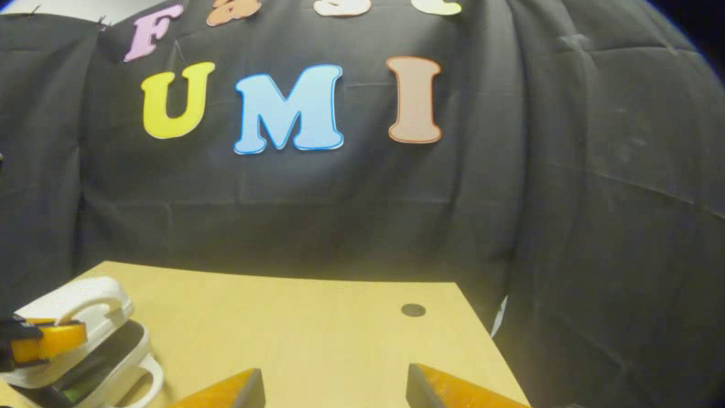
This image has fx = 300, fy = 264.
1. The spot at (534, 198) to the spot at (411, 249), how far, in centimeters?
38.1
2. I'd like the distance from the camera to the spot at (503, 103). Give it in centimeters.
72.9
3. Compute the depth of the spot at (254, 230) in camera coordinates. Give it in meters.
0.803
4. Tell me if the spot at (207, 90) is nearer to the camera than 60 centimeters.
No.
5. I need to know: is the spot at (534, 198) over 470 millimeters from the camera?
Yes.
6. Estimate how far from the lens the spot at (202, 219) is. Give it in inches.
31.6
